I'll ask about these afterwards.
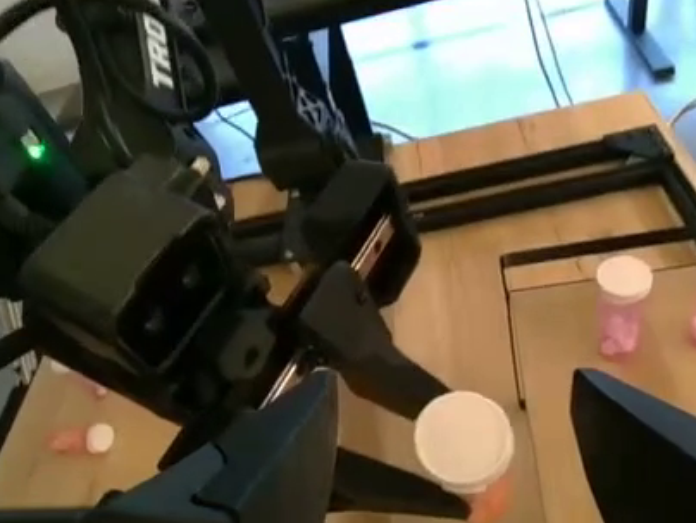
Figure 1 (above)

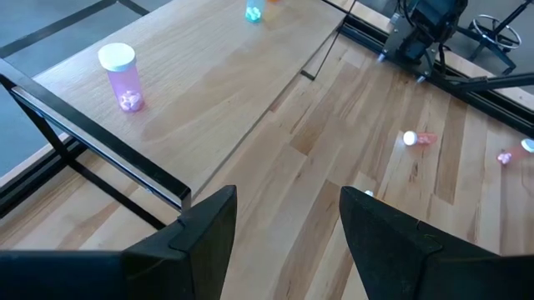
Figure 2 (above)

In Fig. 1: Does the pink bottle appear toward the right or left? right
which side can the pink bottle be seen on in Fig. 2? left
